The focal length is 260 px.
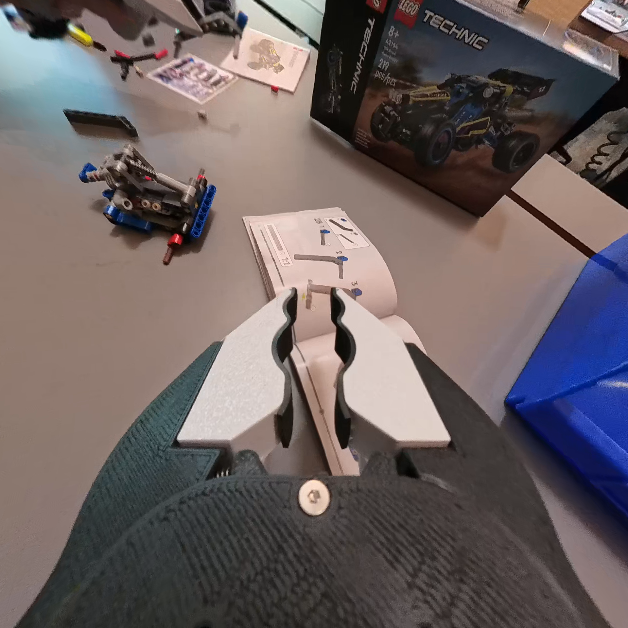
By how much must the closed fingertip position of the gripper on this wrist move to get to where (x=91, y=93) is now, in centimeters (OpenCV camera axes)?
(-24.6, -22.9, 13.9)

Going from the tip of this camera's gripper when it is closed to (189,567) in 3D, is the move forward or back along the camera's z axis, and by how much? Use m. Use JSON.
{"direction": "back", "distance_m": 0.111}

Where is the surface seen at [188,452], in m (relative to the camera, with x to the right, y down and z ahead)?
(-0.029, 0.032, 0.060)

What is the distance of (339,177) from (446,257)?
15.5cm

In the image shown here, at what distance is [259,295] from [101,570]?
0.628 ft

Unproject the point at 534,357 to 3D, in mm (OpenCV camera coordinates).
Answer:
(198, 40, 237)

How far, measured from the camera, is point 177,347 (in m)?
0.19

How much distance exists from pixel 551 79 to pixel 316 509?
0.34 meters

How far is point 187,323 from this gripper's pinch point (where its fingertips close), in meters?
0.11

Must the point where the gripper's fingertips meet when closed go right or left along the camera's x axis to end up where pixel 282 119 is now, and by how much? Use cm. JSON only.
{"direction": "left", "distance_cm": 4.1}

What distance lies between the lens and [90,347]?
0.595ft

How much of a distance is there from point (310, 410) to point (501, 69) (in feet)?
1.07

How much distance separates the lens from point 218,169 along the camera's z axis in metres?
0.28

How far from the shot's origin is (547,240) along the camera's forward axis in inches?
13.12

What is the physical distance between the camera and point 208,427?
6.6 cm

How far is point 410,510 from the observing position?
4.8 cm

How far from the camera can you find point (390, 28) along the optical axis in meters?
0.24

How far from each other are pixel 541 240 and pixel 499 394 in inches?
9.08

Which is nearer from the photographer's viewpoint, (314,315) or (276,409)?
(276,409)

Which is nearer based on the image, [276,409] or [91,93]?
[276,409]

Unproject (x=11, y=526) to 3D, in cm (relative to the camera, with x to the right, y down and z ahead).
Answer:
(-15.7, 11.0, 13.7)

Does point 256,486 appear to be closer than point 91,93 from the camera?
Yes

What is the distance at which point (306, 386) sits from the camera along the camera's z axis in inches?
7.42

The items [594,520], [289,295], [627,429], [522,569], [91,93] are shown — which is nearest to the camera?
[522,569]

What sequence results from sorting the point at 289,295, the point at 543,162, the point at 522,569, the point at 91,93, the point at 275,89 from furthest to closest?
the point at 543,162, the point at 275,89, the point at 91,93, the point at 289,295, the point at 522,569

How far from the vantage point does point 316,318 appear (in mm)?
209

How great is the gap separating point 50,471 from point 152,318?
0.337 ft
